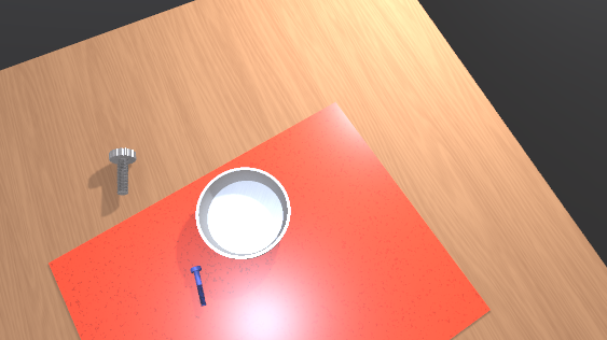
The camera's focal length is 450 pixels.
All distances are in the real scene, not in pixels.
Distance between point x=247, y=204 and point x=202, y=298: 11 centimetres
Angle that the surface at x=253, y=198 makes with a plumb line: 90°
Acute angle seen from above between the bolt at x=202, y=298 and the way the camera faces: 18°
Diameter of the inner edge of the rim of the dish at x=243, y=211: 9 centimetres
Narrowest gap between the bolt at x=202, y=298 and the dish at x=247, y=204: 2 centimetres
